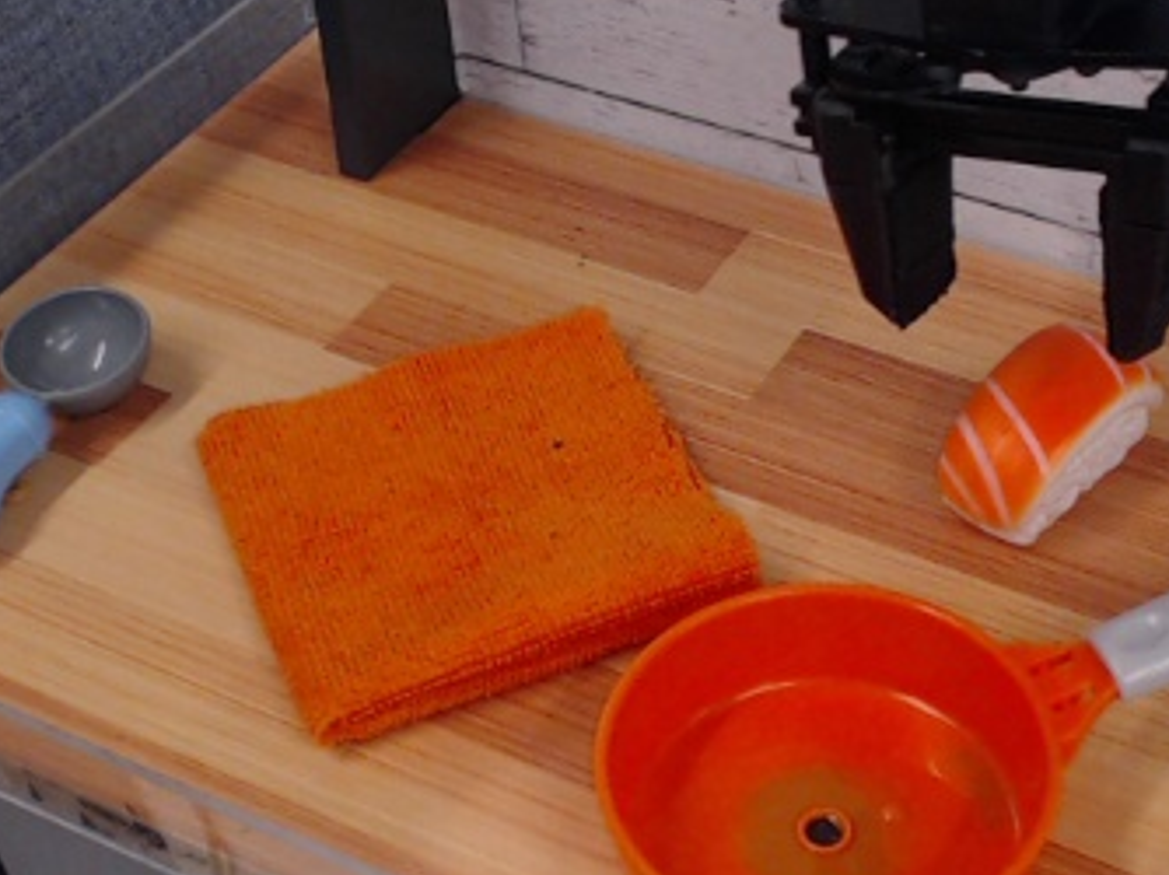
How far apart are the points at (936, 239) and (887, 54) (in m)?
0.045
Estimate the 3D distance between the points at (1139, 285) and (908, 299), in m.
0.059
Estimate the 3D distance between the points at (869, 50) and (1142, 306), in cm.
7.7
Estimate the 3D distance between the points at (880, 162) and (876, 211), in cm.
1.1
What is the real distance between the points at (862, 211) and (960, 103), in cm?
3.0
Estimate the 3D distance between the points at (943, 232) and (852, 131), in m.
0.042
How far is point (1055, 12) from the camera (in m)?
0.391
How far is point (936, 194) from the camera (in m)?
0.453
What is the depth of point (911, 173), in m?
0.448
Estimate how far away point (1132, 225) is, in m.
0.403
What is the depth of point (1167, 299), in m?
0.412
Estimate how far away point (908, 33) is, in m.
0.410
